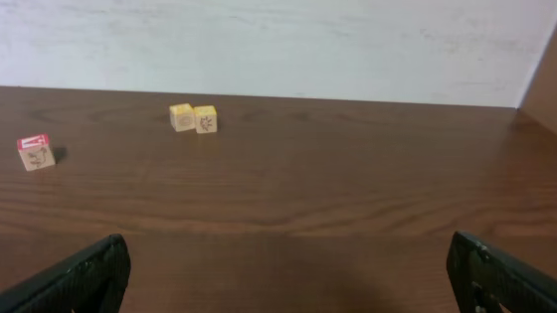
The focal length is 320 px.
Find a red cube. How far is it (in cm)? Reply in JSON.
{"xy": [35, 152], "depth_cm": 37.1}
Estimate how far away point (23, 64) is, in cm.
55.2
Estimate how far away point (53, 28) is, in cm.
52.3
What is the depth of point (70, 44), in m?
0.538
